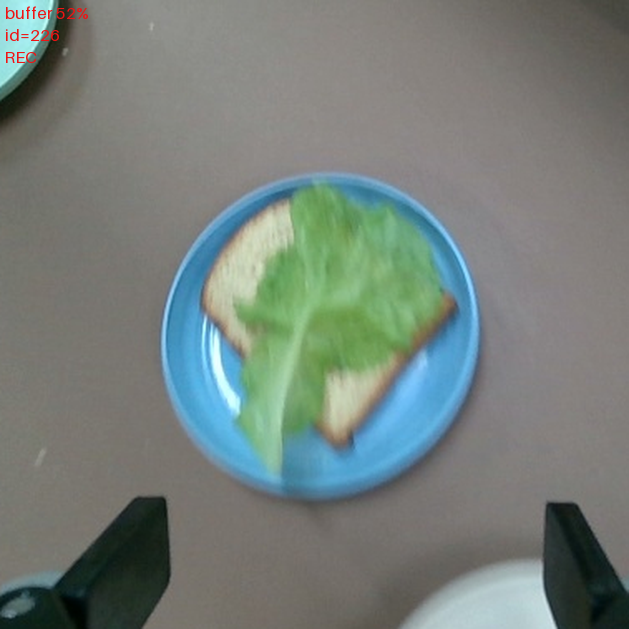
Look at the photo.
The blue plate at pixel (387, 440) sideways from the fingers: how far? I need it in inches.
Right 0.1 inches.
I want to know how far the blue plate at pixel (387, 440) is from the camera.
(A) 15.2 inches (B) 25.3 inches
A
